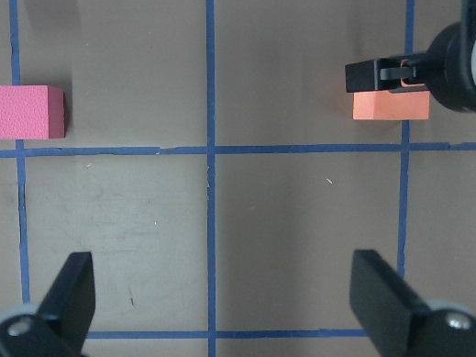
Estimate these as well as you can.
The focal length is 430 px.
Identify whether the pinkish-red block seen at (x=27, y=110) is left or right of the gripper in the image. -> left
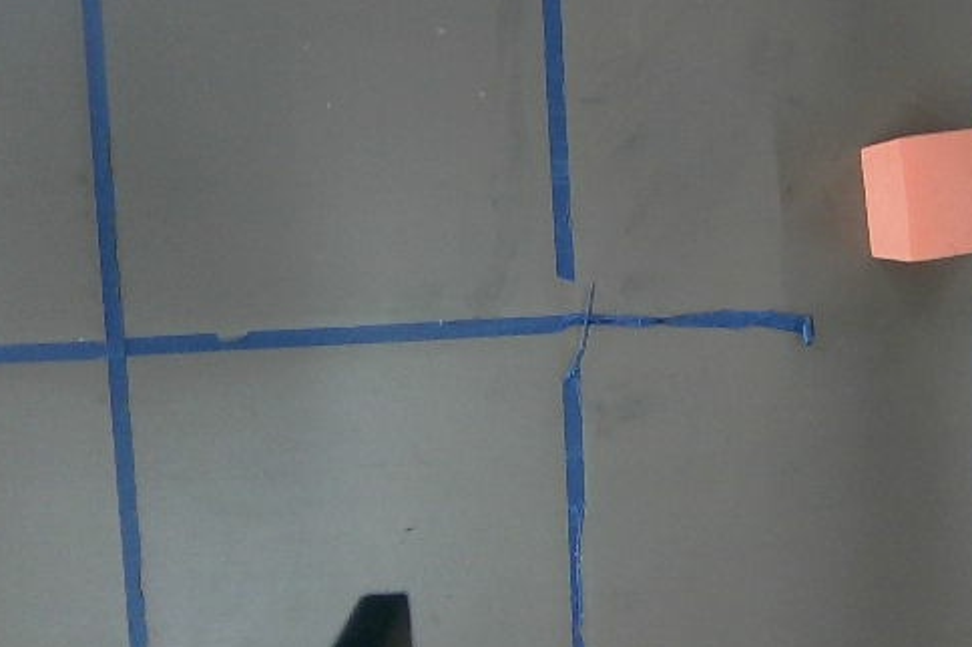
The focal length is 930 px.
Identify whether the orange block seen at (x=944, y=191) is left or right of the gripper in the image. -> right
